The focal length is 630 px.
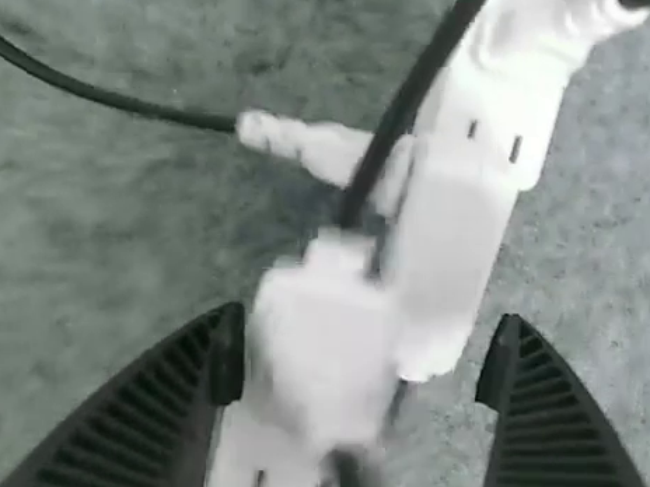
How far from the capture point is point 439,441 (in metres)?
0.18

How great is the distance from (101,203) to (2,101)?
0.04 m

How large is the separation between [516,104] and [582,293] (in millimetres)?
64

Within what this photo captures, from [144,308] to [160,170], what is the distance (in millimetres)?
36

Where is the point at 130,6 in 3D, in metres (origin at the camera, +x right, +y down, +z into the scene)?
(-0.049, -0.060, 0.156)

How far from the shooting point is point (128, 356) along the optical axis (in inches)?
6.49

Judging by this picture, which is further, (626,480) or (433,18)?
(433,18)

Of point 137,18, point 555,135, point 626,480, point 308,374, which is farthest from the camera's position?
point 555,135

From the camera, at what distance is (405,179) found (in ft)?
0.50

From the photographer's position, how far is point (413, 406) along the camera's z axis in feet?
0.59

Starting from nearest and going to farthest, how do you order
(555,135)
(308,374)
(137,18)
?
(308,374)
(137,18)
(555,135)

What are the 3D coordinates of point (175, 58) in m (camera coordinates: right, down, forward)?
(-0.038, -0.047, 0.159)

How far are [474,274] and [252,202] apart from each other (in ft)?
0.19

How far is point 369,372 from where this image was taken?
0.447 feet

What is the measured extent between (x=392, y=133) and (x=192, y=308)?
69 millimetres

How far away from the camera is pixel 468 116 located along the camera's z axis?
0.15 m

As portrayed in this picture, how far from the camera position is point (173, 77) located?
0.523 feet

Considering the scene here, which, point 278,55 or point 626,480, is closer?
point 626,480

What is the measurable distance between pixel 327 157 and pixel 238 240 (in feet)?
0.11

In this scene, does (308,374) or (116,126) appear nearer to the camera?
(308,374)

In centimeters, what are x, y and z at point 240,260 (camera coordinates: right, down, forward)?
(-2.2, 0.5, 16.8)

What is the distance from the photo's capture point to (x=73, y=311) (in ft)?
0.53

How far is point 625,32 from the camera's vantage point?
182 millimetres
